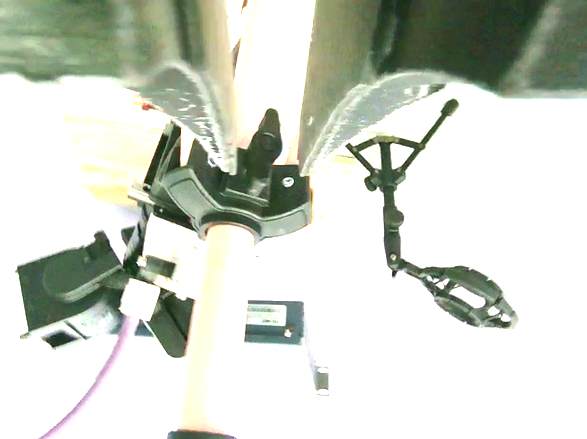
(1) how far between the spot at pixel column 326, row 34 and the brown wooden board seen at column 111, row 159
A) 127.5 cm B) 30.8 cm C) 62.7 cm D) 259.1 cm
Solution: C) 62.7 cm
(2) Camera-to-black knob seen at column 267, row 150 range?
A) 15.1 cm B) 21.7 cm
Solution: A) 15.1 cm
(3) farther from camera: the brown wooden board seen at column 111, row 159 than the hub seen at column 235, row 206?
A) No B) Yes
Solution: B) Yes
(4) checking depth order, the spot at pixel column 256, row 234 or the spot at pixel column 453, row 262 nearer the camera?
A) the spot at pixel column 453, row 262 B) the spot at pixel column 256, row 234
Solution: B) the spot at pixel column 256, row 234
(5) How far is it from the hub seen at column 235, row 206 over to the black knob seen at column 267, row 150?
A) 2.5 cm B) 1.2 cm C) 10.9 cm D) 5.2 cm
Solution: A) 2.5 cm
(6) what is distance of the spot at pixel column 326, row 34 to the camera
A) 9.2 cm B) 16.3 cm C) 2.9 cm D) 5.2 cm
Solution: A) 9.2 cm
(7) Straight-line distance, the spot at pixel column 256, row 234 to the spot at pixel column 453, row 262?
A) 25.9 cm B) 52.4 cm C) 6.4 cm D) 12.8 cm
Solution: B) 52.4 cm
